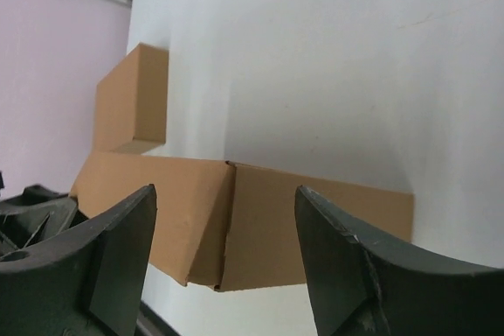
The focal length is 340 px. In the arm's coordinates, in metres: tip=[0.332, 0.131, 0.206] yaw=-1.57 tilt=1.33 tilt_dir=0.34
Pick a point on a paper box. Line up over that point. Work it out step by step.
Paper box: pixel (267, 227)
Spot straight below the gripper: (428, 213)
Error right in the image ≈ -0.019 m
Error up in the image ≈ -0.014 m
Image right, in the arm's axes = (cos(yaw), sin(yaw)) = (cos(-1.57), sin(-1.57)) = (0.001, -1.000)
Image up, in the arm's axes = (-sin(yaw), cos(yaw)) = (1.000, 0.001)
Move = error right × image right + error up × image up = -0.019 × (0.001, -1.000) + (-0.014) × (1.000, 0.001) = (-0.014, 0.019) m
New position = tip + move = (0.332, 0.131) + (-0.014, 0.019) = (0.318, 0.150) m
Length of the move = √((-0.014)² + 0.019²) = 0.024 m
Lined up before moving (within 0.02 m)? 0.024 ≥ 0.02, so no
